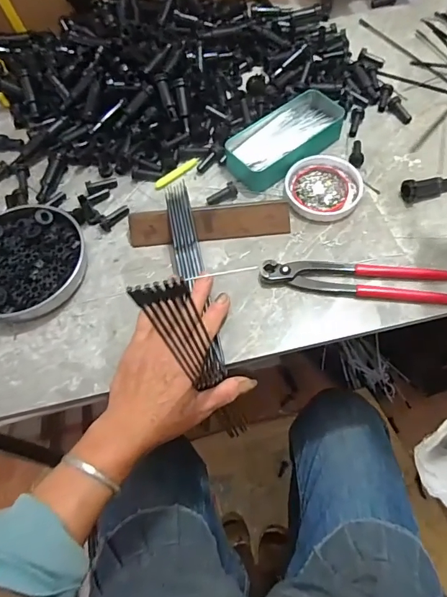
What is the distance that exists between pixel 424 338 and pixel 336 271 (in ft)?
2.41

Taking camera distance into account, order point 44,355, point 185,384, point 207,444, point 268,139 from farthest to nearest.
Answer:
point 207,444, point 268,139, point 44,355, point 185,384

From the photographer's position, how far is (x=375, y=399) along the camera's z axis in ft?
3.80

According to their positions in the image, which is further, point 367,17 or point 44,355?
point 367,17

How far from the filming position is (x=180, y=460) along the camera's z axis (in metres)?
0.62

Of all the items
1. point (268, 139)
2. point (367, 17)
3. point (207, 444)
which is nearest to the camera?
point (268, 139)

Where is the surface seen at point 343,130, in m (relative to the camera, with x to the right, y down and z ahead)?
(0.157, -0.219, 0.565)

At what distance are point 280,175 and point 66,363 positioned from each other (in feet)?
1.07

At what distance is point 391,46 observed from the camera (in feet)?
2.12

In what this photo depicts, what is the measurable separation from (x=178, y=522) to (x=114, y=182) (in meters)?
0.43

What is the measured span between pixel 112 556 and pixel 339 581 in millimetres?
269

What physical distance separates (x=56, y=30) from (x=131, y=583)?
79.9 centimetres

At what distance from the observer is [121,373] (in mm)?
421

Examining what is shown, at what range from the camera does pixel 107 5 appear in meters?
0.64

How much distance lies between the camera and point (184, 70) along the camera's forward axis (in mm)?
584

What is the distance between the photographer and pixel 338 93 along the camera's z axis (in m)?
0.58

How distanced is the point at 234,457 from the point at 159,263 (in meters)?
0.78

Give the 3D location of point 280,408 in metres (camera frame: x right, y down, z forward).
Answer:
(0.156, 0.300, 1.191)

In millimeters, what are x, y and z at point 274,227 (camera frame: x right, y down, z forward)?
(59, -82, 498)

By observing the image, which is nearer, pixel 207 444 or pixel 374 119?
pixel 374 119

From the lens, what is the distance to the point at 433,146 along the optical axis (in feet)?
1.79

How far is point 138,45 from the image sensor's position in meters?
0.59

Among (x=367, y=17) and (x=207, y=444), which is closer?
(x=367, y=17)
